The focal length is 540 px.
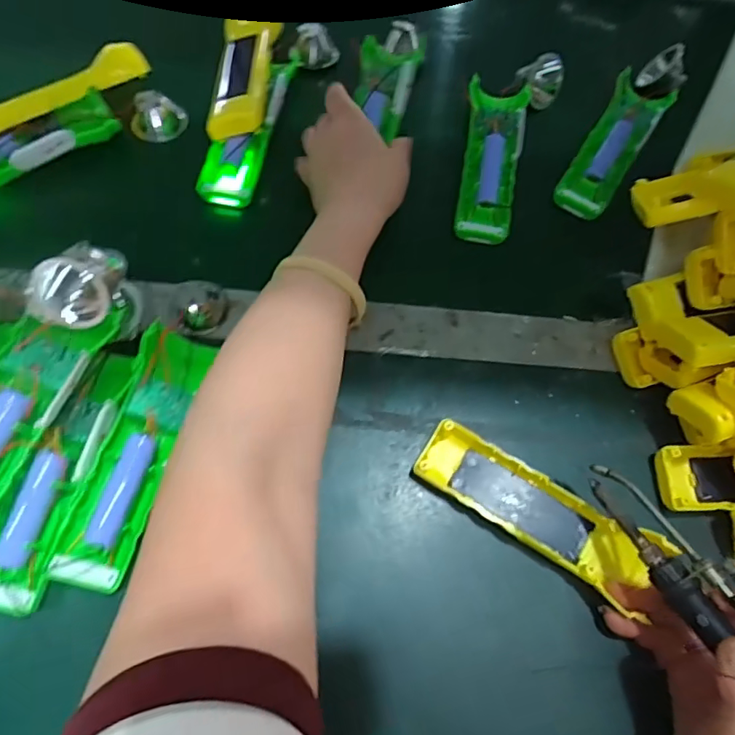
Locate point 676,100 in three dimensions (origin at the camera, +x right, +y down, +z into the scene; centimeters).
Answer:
(28.5, -24.7, 49.7)

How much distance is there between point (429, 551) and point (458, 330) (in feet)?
0.531

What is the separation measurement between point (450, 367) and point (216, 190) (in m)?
0.238

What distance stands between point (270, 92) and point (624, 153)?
310mm

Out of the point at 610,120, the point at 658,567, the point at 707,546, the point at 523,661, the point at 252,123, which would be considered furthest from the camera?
the point at 610,120

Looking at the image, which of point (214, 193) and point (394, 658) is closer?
point (394, 658)

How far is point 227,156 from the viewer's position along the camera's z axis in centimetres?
44.0

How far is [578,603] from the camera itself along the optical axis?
33.7cm

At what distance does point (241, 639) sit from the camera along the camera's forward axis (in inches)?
6.76

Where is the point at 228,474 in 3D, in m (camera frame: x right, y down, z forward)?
(-0.058, 0.044, 0.224)

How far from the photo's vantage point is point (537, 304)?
0.578m

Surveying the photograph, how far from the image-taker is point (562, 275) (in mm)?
550

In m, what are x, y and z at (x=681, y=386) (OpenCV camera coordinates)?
(0.216, 0.013, 0.370)

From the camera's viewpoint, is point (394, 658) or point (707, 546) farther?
point (707, 546)

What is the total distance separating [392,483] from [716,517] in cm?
22.1

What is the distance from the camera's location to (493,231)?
0.438m

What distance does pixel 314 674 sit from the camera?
204 mm

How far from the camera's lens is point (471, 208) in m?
0.440

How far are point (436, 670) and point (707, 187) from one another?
35.0 centimetres

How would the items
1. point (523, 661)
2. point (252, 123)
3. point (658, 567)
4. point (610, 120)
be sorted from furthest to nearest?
point (610, 120) > point (252, 123) > point (523, 661) > point (658, 567)

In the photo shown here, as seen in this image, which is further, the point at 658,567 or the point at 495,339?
the point at 495,339

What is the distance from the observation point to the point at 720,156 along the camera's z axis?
363 mm

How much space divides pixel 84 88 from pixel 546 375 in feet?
1.429
